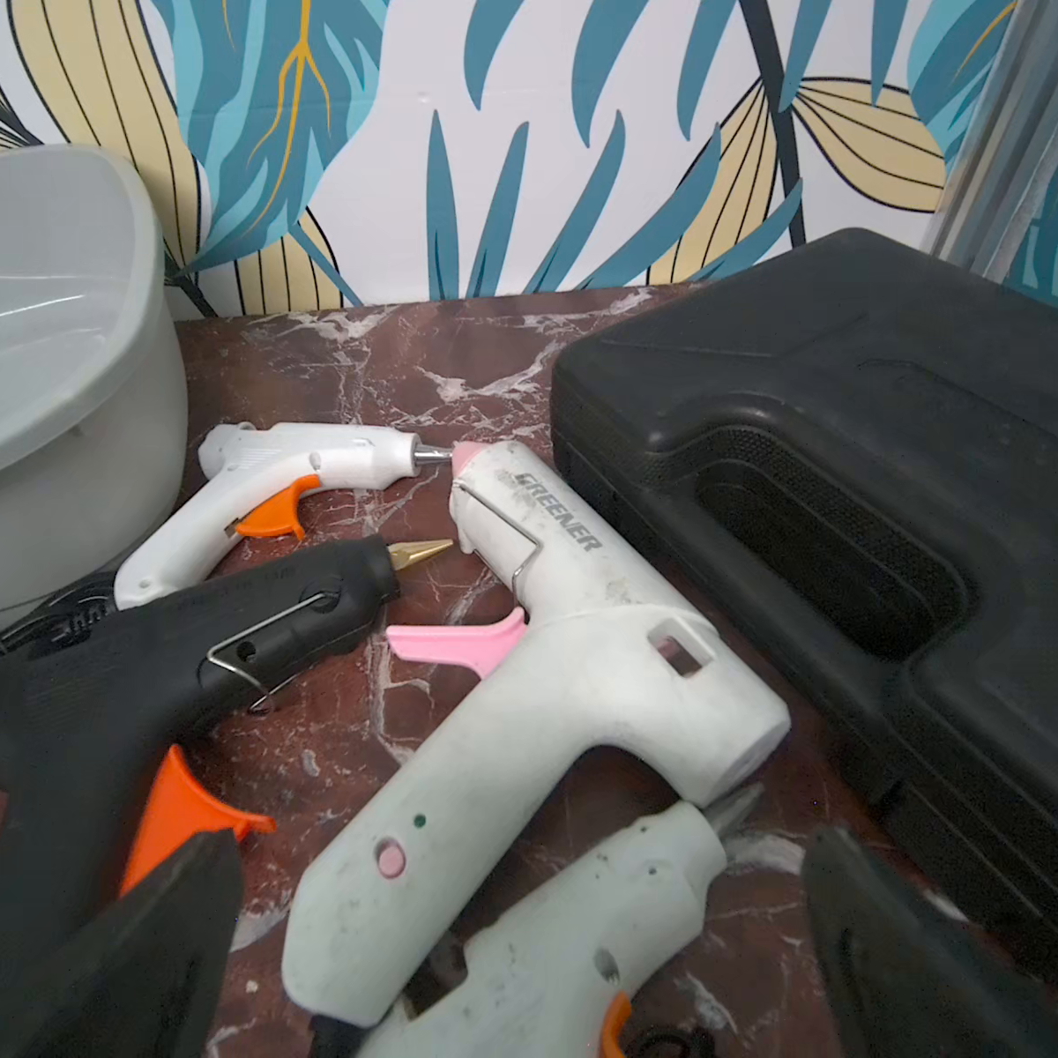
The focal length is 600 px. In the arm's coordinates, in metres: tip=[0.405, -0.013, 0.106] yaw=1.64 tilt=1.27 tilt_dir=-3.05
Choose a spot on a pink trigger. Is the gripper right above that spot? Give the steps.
Pink trigger: pixel (474, 644)
Spot straight below the gripper: (533, 966)
Error right in the image ~ -0.019 m
Error up in the image ~ 0.084 m
Image right, in the arm's axes = (cos(yaw), sin(yaw)) = (cos(1.64), sin(1.64)) = (-0.069, 0.998)
Image up, in the arm's axes = (-sin(yaw), cos(yaw)) = (-0.998, -0.069)
Move = error right * image right + error up * image up = -0.019 * (-0.069, 0.998) + 0.084 * (-0.998, -0.069) = (-0.083, -0.025) m
Target = tip + move = (0.405, -0.013) + (-0.083, -0.025) = (0.322, -0.038) m
Distance to move = sqrt((-0.083)**2 + (-0.025)**2) = 0.087 m
Lined up (within 0.02 m)? 0.087 >= 0.02, so no
